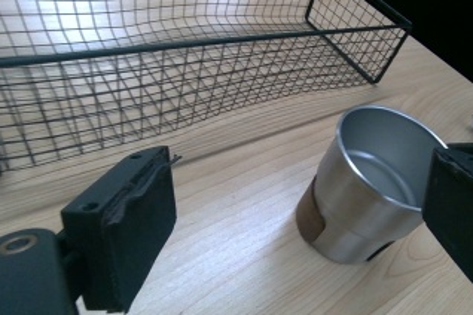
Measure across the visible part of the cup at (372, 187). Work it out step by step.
True size ~ 10.9 cm
Edges: (336, 262), (407, 115)
Apparent size = sqrt((407 - 336)**2 + (262 - 115)**2) = 163 px
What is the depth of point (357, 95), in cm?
36.3
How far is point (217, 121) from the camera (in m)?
0.276
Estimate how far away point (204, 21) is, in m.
0.365
